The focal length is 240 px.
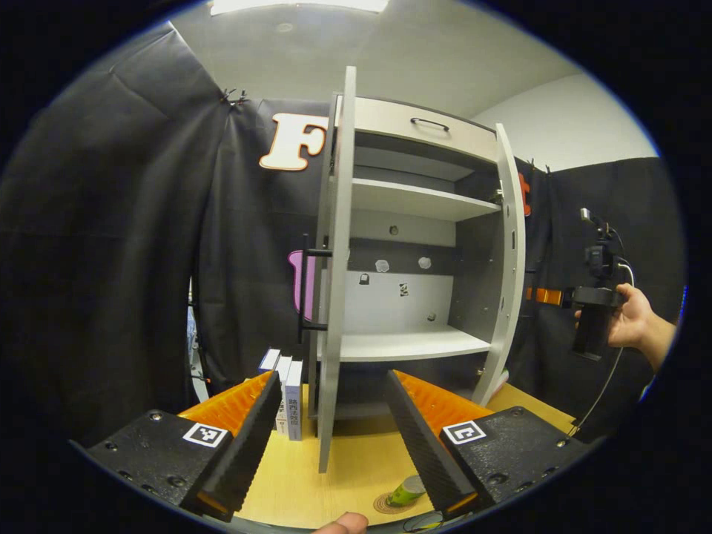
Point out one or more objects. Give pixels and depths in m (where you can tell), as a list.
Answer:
- black handle (305, 289)
- grey cabinet (411, 345): 0.611 m
- round coaster (385, 508)

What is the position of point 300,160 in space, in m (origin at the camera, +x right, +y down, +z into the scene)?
(-0.195, -0.451, 0.782)

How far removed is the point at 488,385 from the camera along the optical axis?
50.4cm

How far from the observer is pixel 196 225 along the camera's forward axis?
0.637 m

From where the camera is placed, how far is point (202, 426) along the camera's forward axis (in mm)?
58

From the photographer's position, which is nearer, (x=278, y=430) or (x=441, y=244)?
(x=278, y=430)

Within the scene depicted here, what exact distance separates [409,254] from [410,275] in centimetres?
8.3

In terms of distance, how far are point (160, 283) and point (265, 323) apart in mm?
420

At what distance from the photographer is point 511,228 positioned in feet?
1.735

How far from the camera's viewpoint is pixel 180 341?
55.4 cm

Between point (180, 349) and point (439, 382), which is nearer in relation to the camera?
point (180, 349)

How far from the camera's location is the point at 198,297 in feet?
2.241

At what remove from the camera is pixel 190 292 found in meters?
0.671

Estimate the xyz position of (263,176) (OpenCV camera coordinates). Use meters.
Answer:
(-0.332, -0.384, 0.766)

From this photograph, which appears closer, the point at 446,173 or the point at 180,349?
the point at 180,349

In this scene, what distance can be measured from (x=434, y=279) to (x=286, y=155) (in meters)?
0.748

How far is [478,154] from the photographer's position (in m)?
0.543

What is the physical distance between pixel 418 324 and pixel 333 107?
2.702ft
